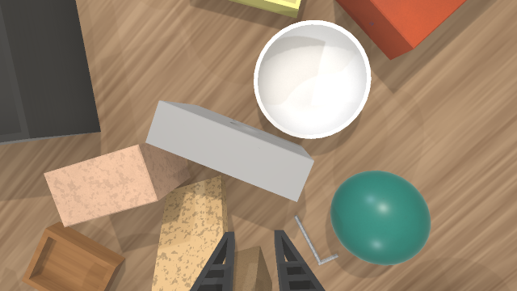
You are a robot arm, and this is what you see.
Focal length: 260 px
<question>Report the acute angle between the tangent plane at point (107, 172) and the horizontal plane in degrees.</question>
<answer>0</answer>
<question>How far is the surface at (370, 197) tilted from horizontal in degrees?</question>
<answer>49</answer>
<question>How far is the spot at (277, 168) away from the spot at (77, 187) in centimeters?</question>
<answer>13</answer>
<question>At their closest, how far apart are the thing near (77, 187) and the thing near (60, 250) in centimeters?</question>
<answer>5</answer>
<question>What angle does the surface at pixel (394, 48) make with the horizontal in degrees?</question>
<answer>90</answer>
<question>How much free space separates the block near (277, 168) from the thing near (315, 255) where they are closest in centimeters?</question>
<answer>4</answer>
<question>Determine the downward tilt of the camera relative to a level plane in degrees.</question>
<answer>82</answer>
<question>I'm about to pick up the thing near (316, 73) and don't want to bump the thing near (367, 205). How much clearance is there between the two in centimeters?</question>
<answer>3</answer>
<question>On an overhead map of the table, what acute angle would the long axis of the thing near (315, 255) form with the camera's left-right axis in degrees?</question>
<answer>62</answer>
